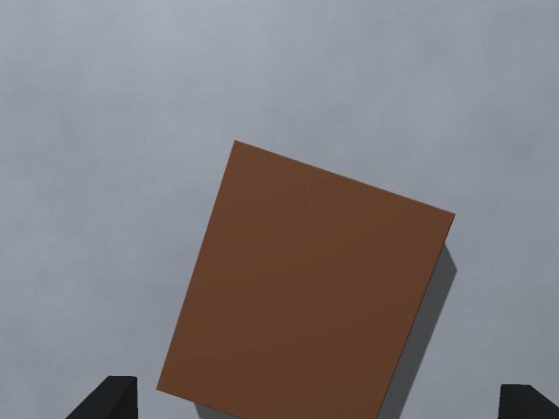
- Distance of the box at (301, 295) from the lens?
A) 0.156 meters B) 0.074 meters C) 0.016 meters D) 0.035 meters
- A
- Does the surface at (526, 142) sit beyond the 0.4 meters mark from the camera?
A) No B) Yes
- A
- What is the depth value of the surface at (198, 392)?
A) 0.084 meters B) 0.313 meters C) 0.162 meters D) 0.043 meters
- C
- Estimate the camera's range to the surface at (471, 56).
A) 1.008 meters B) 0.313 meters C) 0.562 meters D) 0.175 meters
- D
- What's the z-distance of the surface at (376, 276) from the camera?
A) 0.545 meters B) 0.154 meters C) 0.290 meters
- B
